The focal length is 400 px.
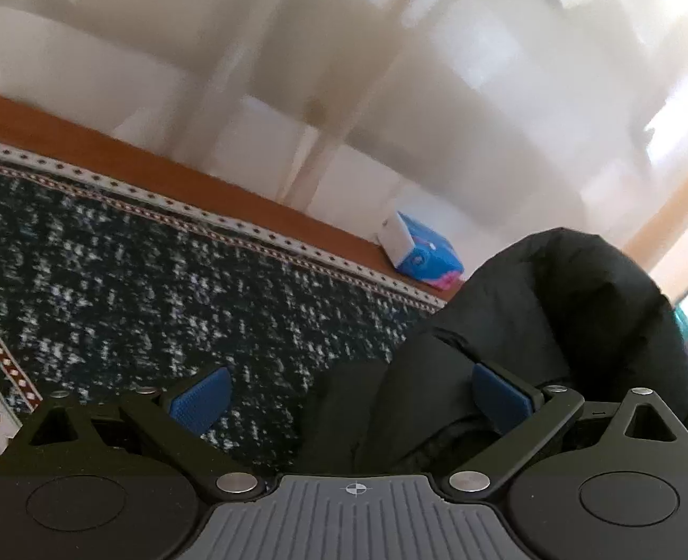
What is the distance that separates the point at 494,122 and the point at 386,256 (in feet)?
0.88

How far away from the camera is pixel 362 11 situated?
0.38 meters

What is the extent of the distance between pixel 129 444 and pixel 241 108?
0.45 m

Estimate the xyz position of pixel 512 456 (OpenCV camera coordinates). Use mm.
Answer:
(32, 34, 66)

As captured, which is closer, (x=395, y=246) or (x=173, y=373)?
(x=173, y=373)

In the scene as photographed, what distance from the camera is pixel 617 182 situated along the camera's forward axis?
64.8 cm

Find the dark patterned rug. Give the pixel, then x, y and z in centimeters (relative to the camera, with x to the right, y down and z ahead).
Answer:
(152, 283), at (-16.0, 0.4, 30.4)

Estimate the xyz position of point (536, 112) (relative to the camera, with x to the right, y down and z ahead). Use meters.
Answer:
(0.294, -0.256, 0.517)

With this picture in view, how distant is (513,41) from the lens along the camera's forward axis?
0.43 metres

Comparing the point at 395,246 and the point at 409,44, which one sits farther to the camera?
the point at 395,246

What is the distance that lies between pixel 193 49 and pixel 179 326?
1.027 ft

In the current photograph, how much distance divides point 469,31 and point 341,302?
0.38 m

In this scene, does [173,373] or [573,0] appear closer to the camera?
[173,373]

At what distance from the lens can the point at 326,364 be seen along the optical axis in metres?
0.37

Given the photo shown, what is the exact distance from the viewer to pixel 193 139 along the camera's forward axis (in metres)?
0.46

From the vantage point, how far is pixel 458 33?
415mm

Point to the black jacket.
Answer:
[538,352]

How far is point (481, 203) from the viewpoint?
0.63m

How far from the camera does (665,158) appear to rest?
0.62 meters
